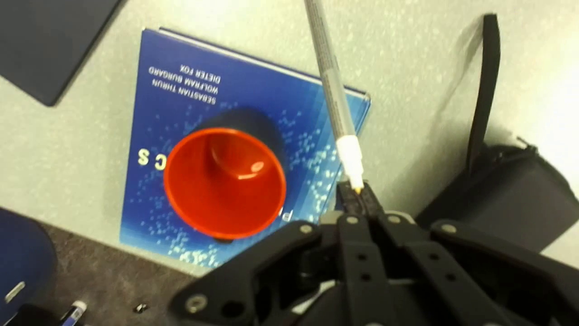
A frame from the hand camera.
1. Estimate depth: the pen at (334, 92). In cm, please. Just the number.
16.9
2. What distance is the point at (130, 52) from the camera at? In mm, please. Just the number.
326
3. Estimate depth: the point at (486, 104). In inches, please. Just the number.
11.6
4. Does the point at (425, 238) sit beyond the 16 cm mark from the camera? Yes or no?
no
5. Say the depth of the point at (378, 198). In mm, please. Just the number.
373
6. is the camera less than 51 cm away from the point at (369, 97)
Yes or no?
yes
